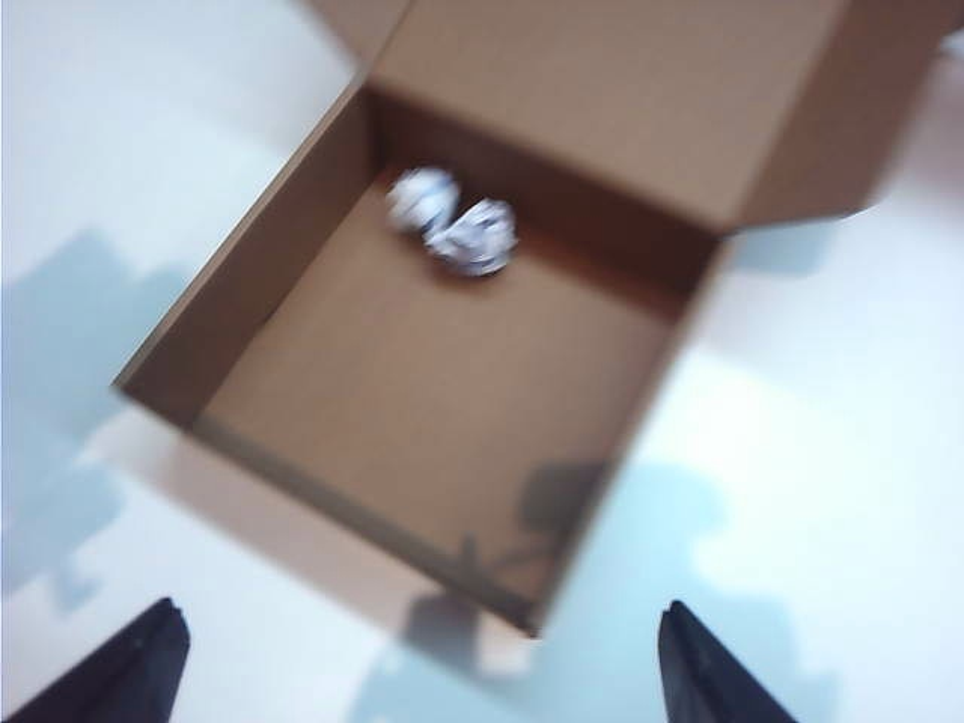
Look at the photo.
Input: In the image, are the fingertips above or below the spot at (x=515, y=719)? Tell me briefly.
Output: In the image, the fingertips are above the spot at (x=515, y=719).
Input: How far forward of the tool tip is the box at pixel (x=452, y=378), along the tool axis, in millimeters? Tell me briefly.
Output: Roughly 227 mm ahead of the tips.
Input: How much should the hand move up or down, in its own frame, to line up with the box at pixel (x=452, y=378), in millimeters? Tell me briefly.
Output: You'd move 108 mm down.
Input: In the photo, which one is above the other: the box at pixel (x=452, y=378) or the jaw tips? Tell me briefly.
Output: The box at pixel (x=452, y=378) appears above the jaw tips in the photo.
